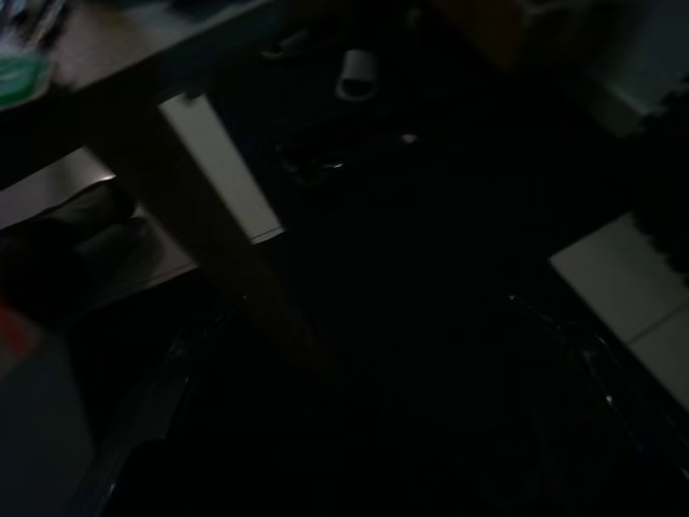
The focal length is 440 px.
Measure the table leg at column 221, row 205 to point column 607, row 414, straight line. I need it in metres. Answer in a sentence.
Point column 607, row 414 lies at a distance from the table leg at column 221, row 205 of about 0.335m.
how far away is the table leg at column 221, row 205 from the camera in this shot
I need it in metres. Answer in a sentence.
The camera depth at the table leg at column 221, row 205 is 0.364m.
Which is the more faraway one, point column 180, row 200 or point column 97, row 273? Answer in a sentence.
Between point column 180, row 200 and point column 97, row 273, the greater distance from the camera belongs to point column 97, row 273.
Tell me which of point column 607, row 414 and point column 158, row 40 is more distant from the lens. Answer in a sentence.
As for point column 607, row 414 and point column 158, row 40, the farther away is point column 158, row 40.
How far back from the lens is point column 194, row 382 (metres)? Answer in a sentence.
Point column 194, row 382 is at a depth of 0.078m.
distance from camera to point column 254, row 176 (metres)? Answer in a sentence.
The camera sees point column 254, row 176 at a depth of 1.107m.
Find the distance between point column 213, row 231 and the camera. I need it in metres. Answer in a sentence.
The range from the camera to point column 213, row 231 is 0.367m.
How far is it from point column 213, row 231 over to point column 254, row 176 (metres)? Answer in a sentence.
Going straight from point column 213, row 231 to point column 254, row 176 covers 0.772m.
